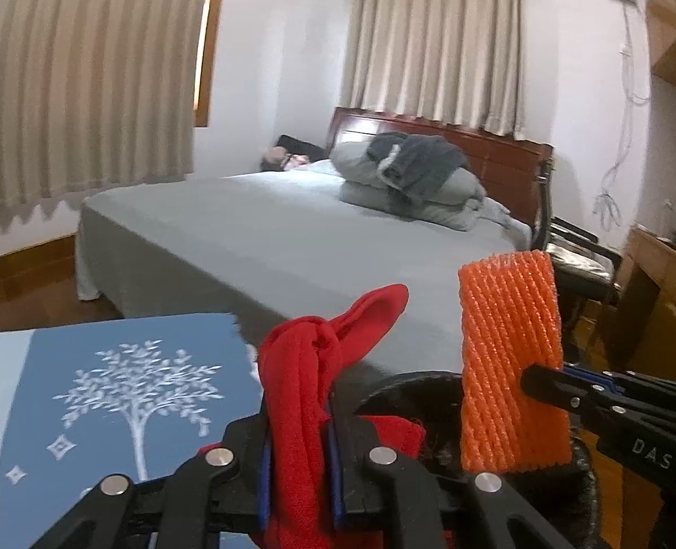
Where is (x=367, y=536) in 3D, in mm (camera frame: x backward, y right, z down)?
(-82, 11, 78)

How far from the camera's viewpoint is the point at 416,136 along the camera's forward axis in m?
1.478

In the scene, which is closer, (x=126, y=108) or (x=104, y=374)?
(x=104, y=374)

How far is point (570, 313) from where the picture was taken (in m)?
1.749

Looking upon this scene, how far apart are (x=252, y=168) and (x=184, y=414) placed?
9.228 ft

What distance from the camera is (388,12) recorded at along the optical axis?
218.7 cm

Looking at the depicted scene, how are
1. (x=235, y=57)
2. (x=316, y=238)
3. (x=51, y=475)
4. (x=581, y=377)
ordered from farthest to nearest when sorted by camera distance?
1. (x=235, y=57)
2. (x=316, y=238)
3. (x=51, y=475)
4. (x=581, y=377)

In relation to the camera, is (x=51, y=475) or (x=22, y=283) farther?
(x=22, y=283)

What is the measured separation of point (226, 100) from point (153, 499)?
111.63 inches

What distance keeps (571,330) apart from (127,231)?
2.359m

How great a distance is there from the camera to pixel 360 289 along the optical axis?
0.754 meters

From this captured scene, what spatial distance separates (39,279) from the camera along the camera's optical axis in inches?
56.72

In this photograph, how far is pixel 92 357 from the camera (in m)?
0.355

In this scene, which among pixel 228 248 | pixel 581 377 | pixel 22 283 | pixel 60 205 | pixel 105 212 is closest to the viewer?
pixel 581 377

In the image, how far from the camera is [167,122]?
1.927 metres

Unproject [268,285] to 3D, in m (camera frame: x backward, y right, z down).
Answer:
(-0.759, -0.155, 0.023)

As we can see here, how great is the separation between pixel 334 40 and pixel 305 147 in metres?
1.067

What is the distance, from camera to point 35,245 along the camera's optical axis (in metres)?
1.463

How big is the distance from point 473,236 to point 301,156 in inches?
70.22

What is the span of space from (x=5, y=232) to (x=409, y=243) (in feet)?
6.985

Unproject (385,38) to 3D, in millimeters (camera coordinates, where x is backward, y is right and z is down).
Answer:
(-2278, 437, -1895)

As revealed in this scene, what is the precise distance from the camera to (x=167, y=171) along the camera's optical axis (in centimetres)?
206.6
